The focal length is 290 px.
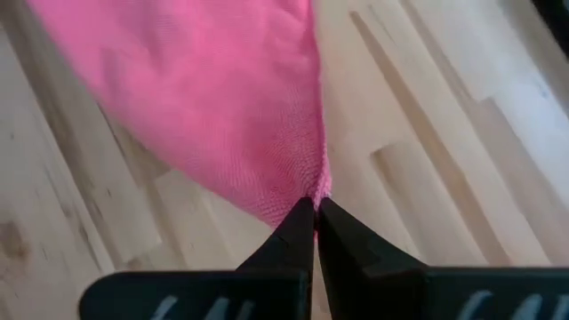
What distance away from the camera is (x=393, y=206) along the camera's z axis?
0.233m

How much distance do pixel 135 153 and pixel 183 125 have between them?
0.049 metres

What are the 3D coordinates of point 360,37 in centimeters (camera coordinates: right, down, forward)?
(6.0, -10.4, 24.2)

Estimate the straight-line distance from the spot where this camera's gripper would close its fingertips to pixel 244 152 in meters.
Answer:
0.121

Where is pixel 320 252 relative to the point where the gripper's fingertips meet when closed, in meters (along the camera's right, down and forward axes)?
(0.000, 0.011, -0.017)

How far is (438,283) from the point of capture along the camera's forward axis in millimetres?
35

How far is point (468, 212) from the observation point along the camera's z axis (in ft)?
0.761

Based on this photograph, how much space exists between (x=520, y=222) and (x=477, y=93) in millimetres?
111

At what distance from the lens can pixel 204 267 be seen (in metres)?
0.230

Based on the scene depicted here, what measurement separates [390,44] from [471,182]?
5.20 inches

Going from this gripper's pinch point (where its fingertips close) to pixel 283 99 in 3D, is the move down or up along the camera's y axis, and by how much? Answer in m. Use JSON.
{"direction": "up", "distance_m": 0.068}

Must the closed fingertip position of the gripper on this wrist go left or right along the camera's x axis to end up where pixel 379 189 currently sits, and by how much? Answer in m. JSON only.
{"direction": "right", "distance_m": 0.063}

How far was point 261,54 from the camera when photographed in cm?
23.4

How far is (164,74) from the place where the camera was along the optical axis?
22.9 cm

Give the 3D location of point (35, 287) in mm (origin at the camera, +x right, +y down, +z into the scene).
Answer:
(-203, 101, 228)

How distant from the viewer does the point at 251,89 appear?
0.231m

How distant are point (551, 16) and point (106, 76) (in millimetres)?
374

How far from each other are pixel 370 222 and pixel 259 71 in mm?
151

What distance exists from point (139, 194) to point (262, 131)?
114mm

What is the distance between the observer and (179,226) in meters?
0.232

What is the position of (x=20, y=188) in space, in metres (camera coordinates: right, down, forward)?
(-0.220, 0.023, 0.234)

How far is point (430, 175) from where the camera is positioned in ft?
0.768
